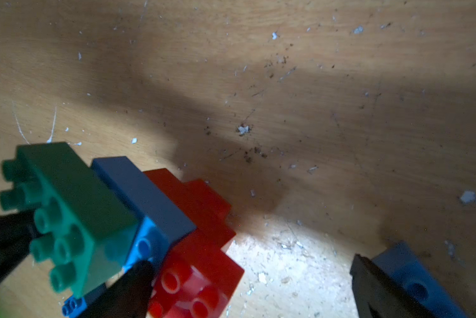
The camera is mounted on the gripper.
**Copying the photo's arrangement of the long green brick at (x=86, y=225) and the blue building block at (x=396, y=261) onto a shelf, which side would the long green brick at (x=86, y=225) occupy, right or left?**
left

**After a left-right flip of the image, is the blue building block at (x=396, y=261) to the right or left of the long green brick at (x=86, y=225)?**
left

